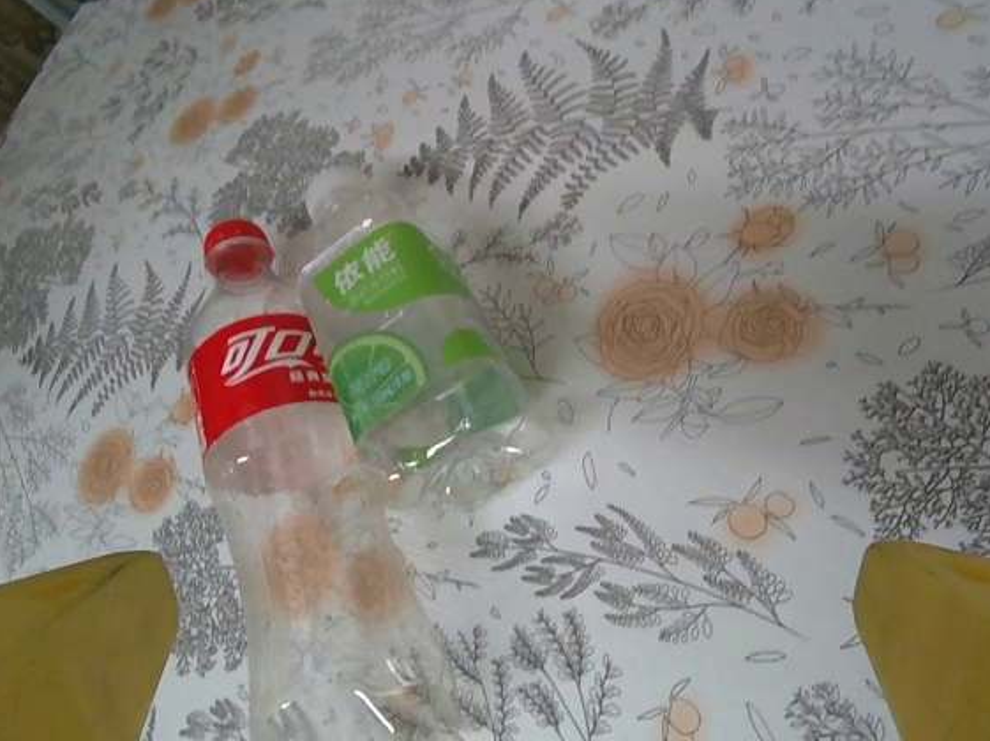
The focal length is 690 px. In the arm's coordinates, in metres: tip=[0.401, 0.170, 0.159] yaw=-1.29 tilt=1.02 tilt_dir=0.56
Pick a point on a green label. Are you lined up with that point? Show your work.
Green label: at (405, 350)
Spot straight below the gripper: (713, 647)
Error right in the picture ≈ -0.076 m
Error up in the picture ≈ 0.091 m
Picture right, in the arm's axes = (cos(yaw), sin(yaw)) = (cos(-1.29), sin(-1.29)) = (0.277, -0.961)
Picture up, in the arm's axes = (-sin(yaw), cos(yaw)) = (0.961, 0.277)
Move = error right * picture right + error up * picture up = -0.076 * (0.277, -0.961) + 0.091 * (0.961, 0.277) = (0.066, 0.098) m
Goal = tip + move = (0.401, 0.170) + (0.066, 0.098) = (0.467, 0.268) m
Length of the move = sqrt(0.066^2 + 0.098^2) = 0.118 m
Lined up (within 0.02 m)? 0.118 >= 0.02, so no
